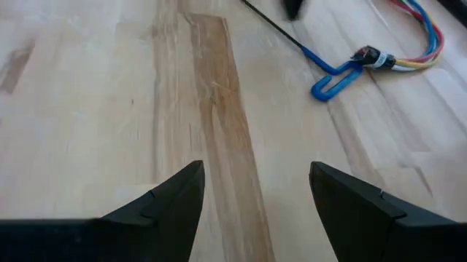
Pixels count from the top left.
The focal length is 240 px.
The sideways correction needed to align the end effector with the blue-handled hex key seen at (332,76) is 7.5 cm right.
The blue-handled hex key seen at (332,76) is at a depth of 21.3 cm.
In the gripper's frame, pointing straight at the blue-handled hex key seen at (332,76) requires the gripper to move up.
